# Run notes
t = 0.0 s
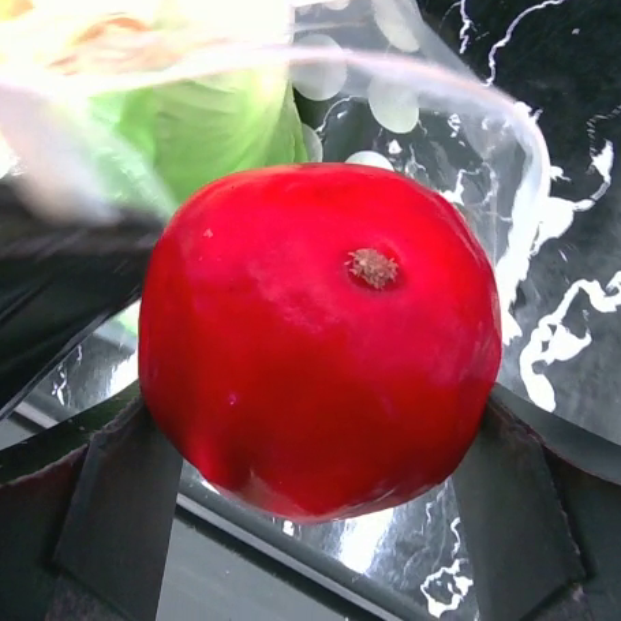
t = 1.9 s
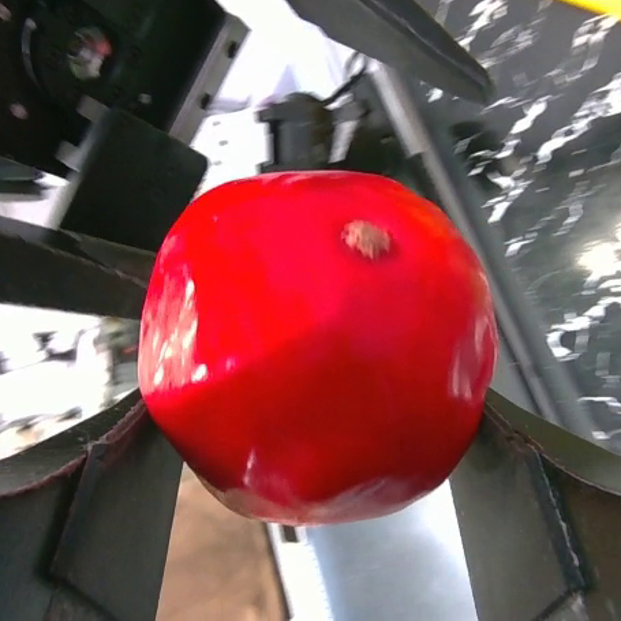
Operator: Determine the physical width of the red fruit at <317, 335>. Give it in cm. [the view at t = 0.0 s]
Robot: 6.8 cm
